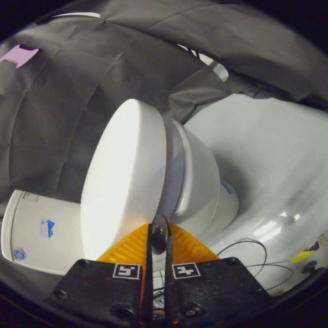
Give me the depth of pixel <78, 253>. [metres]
About 0.310m

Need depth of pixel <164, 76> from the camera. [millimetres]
About 727mm

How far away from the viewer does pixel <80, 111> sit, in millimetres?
About 702mm

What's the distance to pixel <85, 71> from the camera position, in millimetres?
About 561mm

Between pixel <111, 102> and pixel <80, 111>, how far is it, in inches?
About 7.8in

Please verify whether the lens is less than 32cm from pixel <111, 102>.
No

